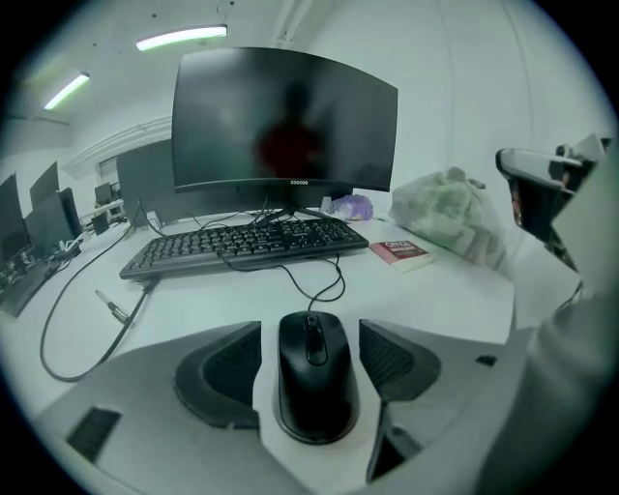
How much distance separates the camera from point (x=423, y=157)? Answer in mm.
456 mm.
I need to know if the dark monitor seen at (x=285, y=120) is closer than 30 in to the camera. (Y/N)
Y.
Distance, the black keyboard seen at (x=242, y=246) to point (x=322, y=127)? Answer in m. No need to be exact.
0.34 m.
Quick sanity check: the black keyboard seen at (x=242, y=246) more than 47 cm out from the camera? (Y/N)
N.
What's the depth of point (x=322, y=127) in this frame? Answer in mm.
302 mm.
